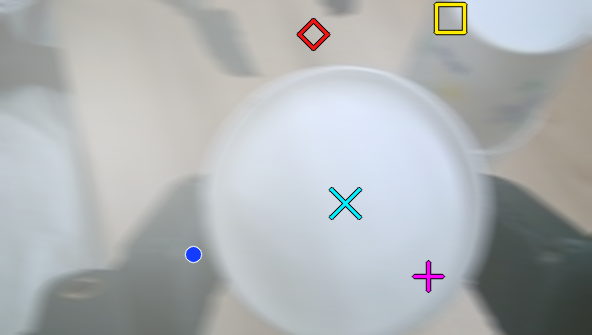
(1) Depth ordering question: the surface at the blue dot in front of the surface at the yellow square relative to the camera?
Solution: yes
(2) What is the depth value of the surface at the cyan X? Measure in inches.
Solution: about 3.3in
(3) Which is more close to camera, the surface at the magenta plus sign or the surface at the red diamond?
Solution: the surface at the magenta plus sign
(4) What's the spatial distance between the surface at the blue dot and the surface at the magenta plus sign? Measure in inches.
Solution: about 1.7in
